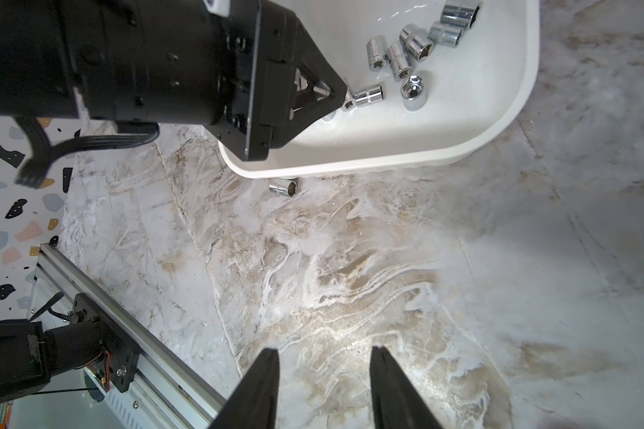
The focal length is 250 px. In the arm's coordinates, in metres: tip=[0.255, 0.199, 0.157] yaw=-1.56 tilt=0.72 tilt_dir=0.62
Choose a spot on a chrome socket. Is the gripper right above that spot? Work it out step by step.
Chrome socket: pixel (415, 40)
Where the gripper would land: (398, 297)
Gap right in the picture ≈ 0.023 m
Gap up in the picture ≈ 0.206 m
Picture right, in the arm's axes = (cos(yaw), sin(yaw)) = (cos(-1.56), sin(-1.56)) = (0.011, -1.000)
Picture up, in the arm's axes = (-sin(yaw), cos(yaw)) = (1.000, 0.011)
Move = gap right × picture right + gap up × picture up = 0.023 × (0.011, -1.000) + 0.206 × (1.000, 0.011) = (0.206, -0.021) m
Goal = tip + move = (0.255, 0.199) + (0.206, -0.021) = (0.461, 0.178) m
Length of the move = √(0.206² + (-0.021)²) = 0.207 m
Lined up (within 0.02 m)? 0.207 ≥ 0.02, so no
